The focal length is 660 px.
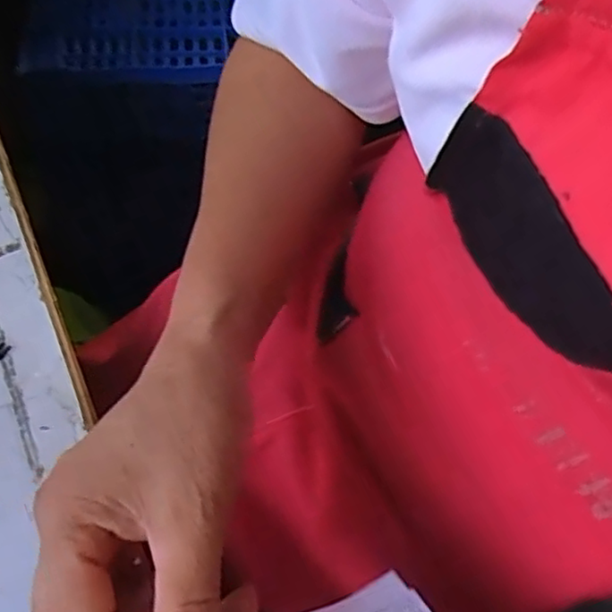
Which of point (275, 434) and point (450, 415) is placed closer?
point (450, 415)

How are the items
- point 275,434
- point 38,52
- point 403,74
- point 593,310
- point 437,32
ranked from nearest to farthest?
1. point 593,310
2. point 437,32
3. point 403,74
4. point 275,434
5. point 38,52

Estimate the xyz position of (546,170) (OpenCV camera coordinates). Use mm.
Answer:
(70, -40, 198)

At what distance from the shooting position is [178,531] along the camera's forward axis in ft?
0.721

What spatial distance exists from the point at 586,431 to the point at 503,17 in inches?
5.75

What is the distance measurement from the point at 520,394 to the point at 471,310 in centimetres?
3.7

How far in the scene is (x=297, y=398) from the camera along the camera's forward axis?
0.379m

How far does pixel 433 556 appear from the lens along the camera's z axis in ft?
1.041

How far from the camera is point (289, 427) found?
37.8cm

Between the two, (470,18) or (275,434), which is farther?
(275,434)

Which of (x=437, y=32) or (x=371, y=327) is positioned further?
(x=371, y=327)

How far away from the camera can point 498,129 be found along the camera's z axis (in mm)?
214

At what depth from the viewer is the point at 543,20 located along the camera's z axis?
0.181 m

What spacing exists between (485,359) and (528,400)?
0.022m

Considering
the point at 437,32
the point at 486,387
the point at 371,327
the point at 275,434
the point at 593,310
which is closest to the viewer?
the point at 593,310

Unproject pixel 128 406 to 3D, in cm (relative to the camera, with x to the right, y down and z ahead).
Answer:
(-6.6, 3.7, 23.9)

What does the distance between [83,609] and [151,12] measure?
0.809 metres

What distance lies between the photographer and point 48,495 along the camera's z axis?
0.223 meters

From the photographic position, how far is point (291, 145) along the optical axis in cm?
33.5

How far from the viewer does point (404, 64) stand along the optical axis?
0.238 m

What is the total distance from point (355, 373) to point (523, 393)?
0.084 metres

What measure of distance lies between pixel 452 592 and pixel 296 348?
0.481 ft

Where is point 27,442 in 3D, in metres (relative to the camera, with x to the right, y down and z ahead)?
(-0.152, 0.074, 0.349)
